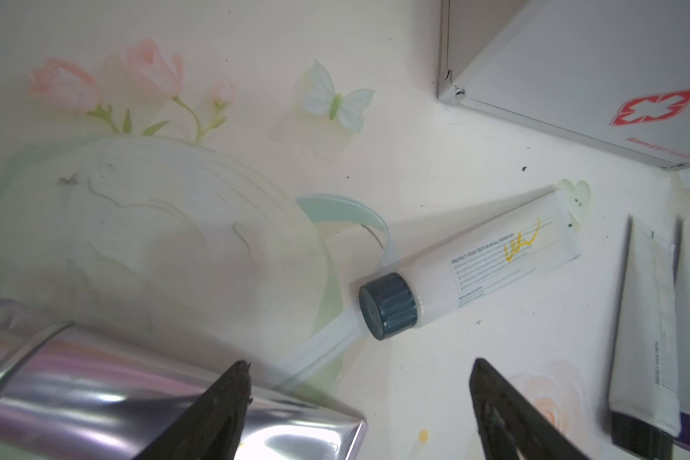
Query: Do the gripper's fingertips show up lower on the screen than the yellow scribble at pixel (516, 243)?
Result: Yes.
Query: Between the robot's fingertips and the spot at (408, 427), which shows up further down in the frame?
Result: The spot at (408, 427) is further down in the frame.
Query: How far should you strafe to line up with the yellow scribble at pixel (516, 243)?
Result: Looks like 9.4 cm to the right.
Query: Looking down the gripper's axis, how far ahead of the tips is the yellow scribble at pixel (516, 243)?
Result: 8.1 cm or so.
